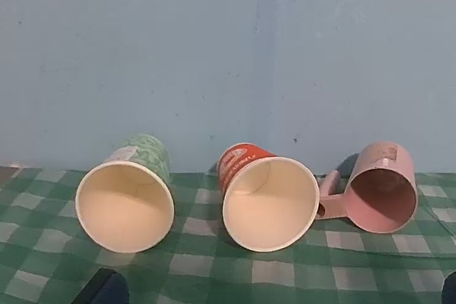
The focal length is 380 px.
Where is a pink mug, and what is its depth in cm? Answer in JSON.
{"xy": [379, 200], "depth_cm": 39.8}
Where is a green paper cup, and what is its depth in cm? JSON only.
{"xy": [123, 202], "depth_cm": 33.8}
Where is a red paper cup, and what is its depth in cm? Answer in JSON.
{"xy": [270, 191], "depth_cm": 36.6}
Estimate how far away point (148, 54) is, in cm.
39.5
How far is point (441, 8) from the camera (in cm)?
40.7
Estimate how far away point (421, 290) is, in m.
0.302
